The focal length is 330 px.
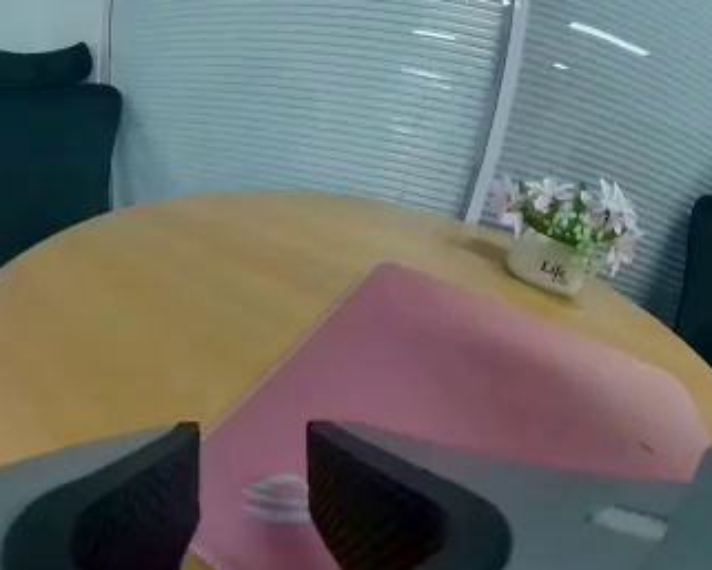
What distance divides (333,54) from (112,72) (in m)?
0.686

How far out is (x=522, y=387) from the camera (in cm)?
30.3

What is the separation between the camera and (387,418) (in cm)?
23.7

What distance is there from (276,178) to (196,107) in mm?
308

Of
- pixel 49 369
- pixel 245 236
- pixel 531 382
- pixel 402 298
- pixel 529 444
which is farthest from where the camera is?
pixel 245 236

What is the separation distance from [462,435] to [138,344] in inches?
9.94

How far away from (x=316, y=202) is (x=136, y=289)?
457mm

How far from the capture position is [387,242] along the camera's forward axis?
1.837ft

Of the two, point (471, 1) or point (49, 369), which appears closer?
point (49, 369)

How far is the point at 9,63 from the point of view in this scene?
0.490 metres

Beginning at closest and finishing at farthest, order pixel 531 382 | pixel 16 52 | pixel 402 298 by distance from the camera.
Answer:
pixel 531 382, pixel 402 298, pixel 16 52

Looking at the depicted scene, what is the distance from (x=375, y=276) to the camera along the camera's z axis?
433 millimetres

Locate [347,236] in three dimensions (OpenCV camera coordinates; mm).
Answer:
(-13, -78, 543)

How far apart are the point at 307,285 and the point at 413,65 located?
2.064 ft

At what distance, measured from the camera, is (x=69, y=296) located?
23.7cm

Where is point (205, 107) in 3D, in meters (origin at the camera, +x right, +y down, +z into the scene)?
(-0.385, -0.491, 0.770)

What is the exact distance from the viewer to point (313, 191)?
0.756 metres

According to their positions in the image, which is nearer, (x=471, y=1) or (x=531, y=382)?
(x=531, y=382)

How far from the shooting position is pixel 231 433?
189 mm

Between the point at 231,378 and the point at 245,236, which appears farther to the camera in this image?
the point at 245,236

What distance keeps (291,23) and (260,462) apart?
886 millimetres

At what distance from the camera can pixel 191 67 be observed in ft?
2.361

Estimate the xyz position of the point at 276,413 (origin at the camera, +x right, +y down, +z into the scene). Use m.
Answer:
(-0.050, 0.087, 0.213)
